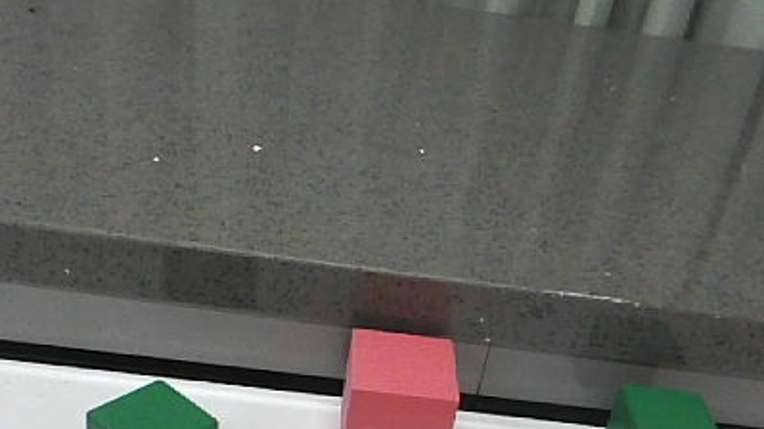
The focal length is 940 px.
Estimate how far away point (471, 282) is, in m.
0.544
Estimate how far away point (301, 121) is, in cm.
71.2
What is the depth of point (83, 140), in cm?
63.0
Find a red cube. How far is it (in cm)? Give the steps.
Pixel: (401, 405)
Opposite edges: (344, 399), (456, 411)
Span in the image = sqrt((456 - 344)**2 + (411 - 399)**2) = 113 px
Physical span ~ 6.1 cm
Distance from the camera = focal length * physical span / span in the image = 940 * 6.1 / 113 = 50.7 cm
